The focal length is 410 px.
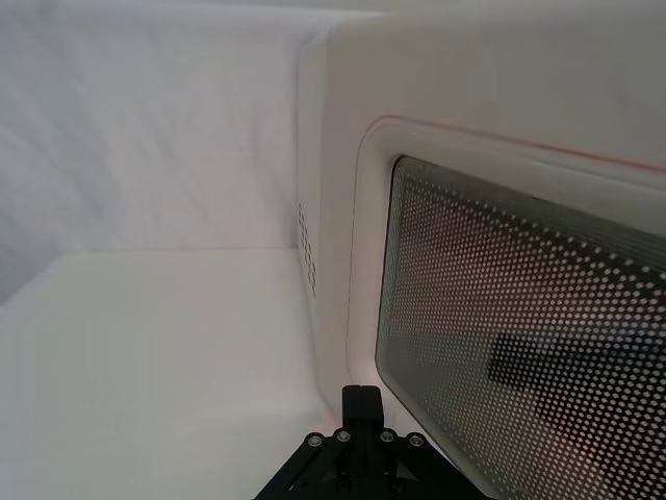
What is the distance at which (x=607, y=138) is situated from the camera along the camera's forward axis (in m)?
0.096

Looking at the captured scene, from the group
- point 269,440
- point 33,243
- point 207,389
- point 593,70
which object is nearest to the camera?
point 593,70

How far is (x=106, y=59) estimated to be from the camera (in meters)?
0.455

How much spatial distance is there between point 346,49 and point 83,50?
1.303ft

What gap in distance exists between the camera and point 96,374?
338mm

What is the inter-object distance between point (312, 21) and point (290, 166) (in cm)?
17.2

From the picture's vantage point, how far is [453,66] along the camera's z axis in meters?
0.136

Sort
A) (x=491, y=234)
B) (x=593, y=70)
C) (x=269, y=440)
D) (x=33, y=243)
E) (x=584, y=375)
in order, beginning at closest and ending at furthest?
(x=593, y=70)
(x=584, y=375)
(x=491, y=234)
(x=269, y=440)
(x=33, y=243)

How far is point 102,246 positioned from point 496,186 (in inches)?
21.77

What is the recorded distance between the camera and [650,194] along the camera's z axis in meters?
0.092

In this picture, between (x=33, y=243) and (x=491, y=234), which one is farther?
(x=33, y=243)

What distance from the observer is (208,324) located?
0.412 m

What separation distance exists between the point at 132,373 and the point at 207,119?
1.006ft

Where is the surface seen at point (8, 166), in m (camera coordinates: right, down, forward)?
(-0.394, -0.101, 0.491)

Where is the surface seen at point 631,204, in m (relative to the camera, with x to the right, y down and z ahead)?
(0.070, -0.011, 0.097)

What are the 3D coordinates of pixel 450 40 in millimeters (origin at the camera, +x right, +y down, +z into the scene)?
(37, -69, 135)

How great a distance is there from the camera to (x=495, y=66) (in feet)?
0.395

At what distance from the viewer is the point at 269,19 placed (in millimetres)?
461

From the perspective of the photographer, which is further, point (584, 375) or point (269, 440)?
point (269, 440)

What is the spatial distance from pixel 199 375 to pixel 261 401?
63 millimetres

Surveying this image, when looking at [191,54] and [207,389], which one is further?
[191,54]

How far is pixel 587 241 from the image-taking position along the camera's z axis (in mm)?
114

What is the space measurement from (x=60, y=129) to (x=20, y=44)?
90 millimetres
